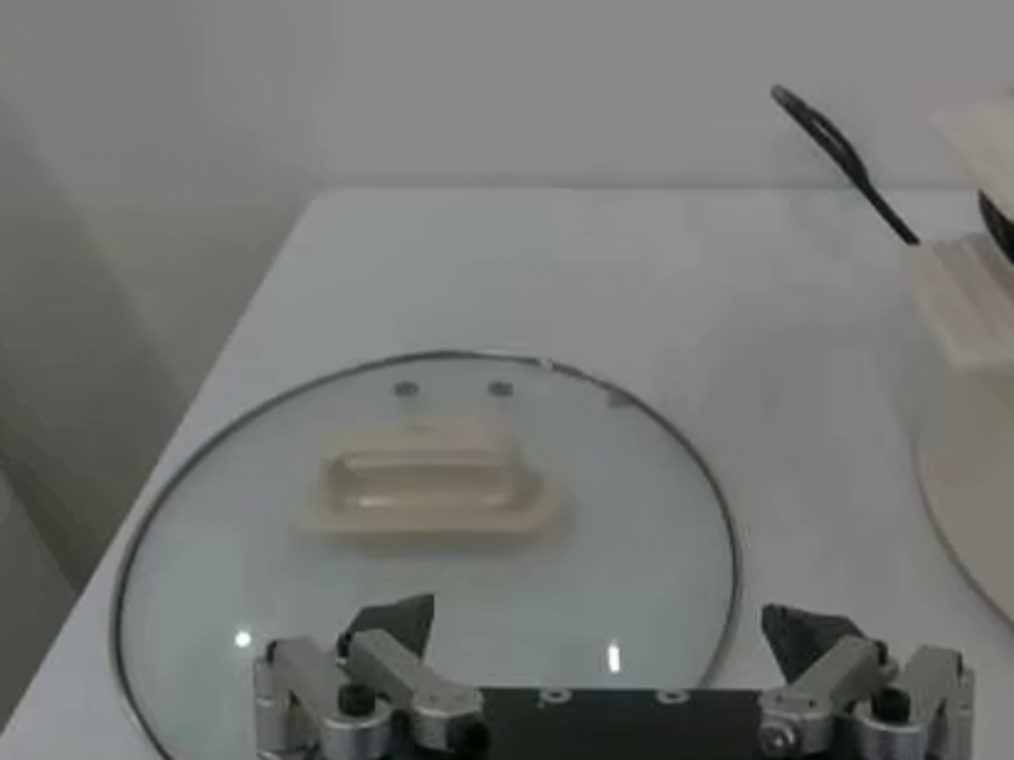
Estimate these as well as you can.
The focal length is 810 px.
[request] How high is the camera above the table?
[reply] 299 millimetres
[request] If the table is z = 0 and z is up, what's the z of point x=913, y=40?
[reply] 109 millimetres
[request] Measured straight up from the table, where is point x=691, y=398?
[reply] 0 millimetres
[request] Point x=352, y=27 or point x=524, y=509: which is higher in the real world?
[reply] point x=352, y=27
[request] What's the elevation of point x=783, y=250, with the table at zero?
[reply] 0 millimetres
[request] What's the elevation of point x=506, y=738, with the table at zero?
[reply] 173 millimetres
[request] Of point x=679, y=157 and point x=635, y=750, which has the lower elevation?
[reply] point x=679, y=157
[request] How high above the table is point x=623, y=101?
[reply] 65 millimetres
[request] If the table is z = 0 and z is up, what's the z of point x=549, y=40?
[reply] 109 millimetres
